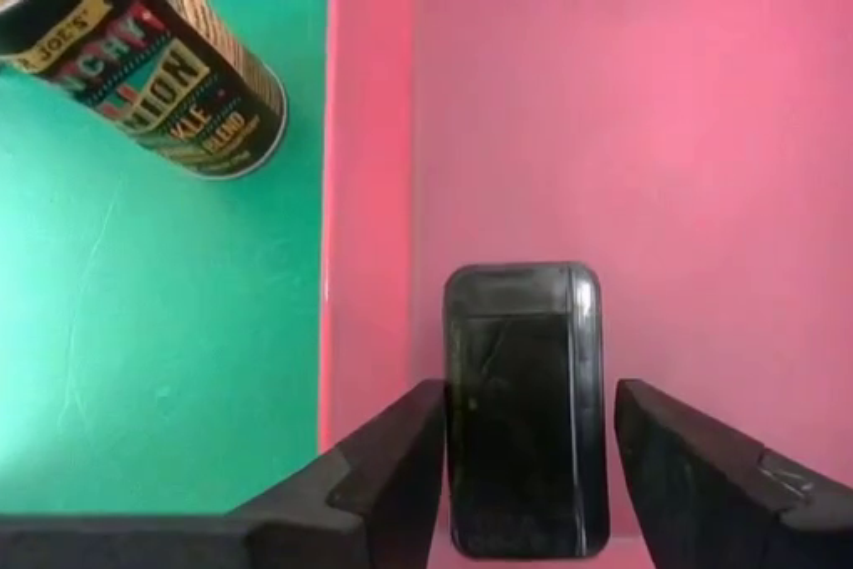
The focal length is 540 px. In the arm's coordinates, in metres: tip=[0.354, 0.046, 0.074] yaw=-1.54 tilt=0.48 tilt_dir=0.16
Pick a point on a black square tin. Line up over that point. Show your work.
Black square tin: pixel (522, 410)
Spot straight below the gripper: (533, 400)
Error right in the picture: about -0.002 m
Error up in the picture: about -0.001 m
Picture right, in the arm's axes = (cos(yaw), sin(yaw)) = (cos(-1.54), sin(-1.54)) = (0.031, -1.000)
Picture up, in the arm's axes = (-sin(yaw), cos(yaw)) = (1.000, 0.031)
Move = error right * picture right + error up * picture up = -0.002 * (0.031, -1.000) + (-0.001) * (1.000, 0.031) = (-0.001, 0.002) m
Target = tip + move = (0.354, 0.046) + (-0.001, 0.002) = (0.353, 0.048) m
Length of the move = sqrt((-0.001)^2 + 0.002^2) = 0.002 m
Already lined up (within 0.02 m)? 0.002 < 0.02, so yes
